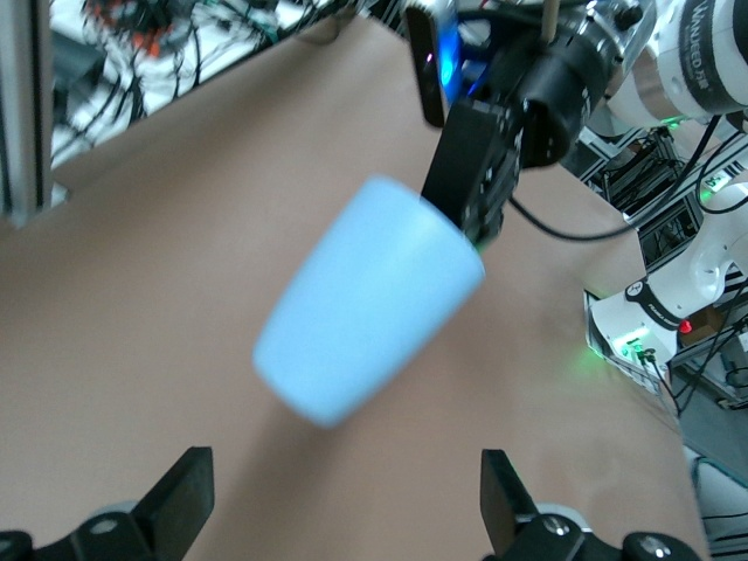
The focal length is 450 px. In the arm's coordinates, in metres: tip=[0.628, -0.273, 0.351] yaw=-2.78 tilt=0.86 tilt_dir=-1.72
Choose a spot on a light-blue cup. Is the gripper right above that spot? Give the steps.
Light-blue cup: at (390, 271)
Spot straight below the gripper: (180, 555)
Gap right in the image ~ 0.023 m
Gap up in the image ~ 0.096 m
Image right, in the arm's axes = (cos(yaw), sin(yaw)) = (cos(-2.78), sin(-2.78)) = (-0.935, -0.354)
Image up, in the arm's axes = (-sin(yaw), cos(yaw)) = (0.354, -0.935)
Move = gap right * image right + gap up * image up = 0.023 * (-0.935, -0.354) + 0.096 * (0.354, -0.935) = (0.012, -0.098) m
Goal = tip + move = (0.628, -0.273) + (0.012, -0.098) = (0.640, -0.371) m
Distance to move = sqrt(0.012**2 + (-0.098)**2) = 0.099 m
Lined up (within 0.02 m)? 0.099 >= 0.02, so no
